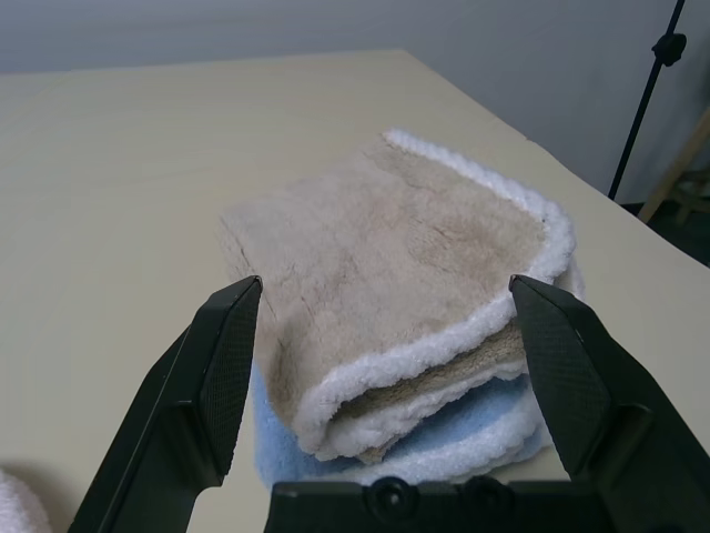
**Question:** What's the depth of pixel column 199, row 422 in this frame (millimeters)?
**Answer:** 80 mm

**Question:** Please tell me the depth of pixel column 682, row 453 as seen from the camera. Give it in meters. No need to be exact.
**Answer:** 0.07 m

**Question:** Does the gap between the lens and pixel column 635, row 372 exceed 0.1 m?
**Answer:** no

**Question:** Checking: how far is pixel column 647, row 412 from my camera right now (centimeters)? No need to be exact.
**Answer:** 7 cm

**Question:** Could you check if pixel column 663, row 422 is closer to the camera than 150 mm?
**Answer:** yes

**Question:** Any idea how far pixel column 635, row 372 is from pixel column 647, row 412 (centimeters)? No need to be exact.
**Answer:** 1 cm

